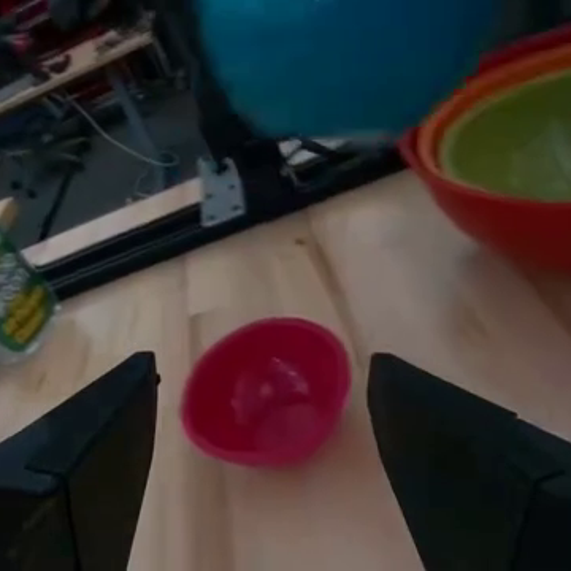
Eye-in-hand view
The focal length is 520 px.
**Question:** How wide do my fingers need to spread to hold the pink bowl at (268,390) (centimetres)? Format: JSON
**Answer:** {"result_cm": 11.1}

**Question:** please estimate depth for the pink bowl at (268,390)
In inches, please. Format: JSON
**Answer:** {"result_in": 14.8}

